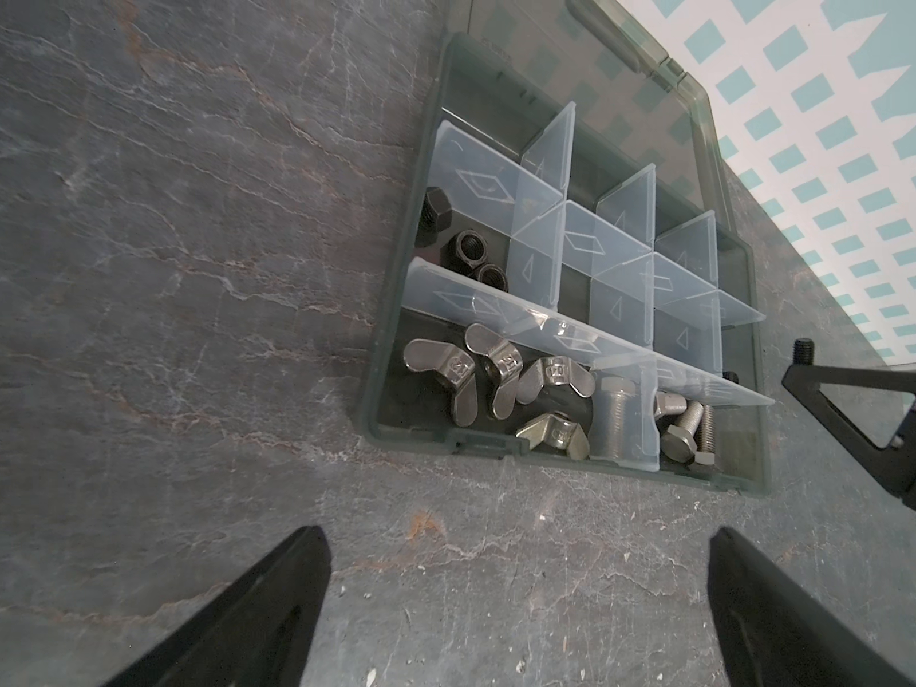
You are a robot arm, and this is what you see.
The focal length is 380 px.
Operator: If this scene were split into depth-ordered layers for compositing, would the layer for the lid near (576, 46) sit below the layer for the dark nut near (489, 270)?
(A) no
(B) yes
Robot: (B)
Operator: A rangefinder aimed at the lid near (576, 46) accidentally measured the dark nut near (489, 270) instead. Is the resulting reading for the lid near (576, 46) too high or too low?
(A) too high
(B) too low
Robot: (B)
